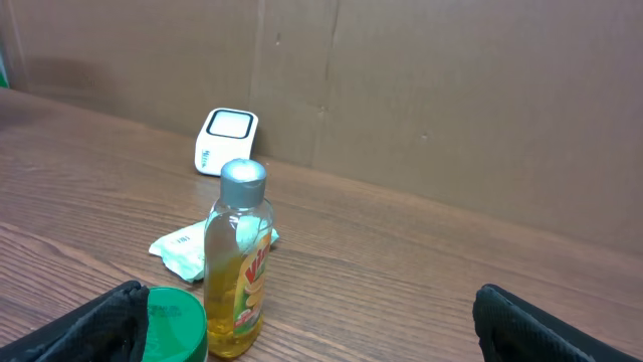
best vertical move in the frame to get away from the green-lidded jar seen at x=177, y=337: up
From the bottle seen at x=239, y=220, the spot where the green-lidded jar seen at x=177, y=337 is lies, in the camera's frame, 28 millimetres left, 64 millimetres down and 35 millimetres back.
